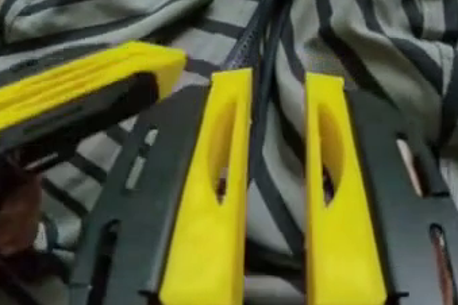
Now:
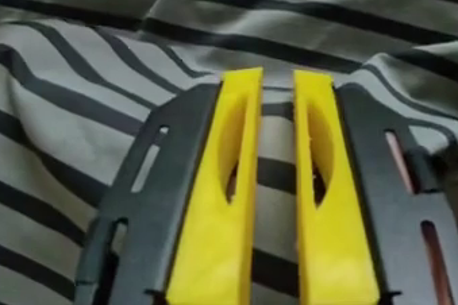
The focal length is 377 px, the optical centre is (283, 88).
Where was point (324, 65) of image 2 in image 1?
out of view
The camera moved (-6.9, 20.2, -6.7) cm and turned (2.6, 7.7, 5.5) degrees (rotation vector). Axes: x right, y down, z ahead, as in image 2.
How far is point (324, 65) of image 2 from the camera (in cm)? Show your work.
In image 1: out of view, so can't triangulate
Estimated depth ≈ 26.1 cm
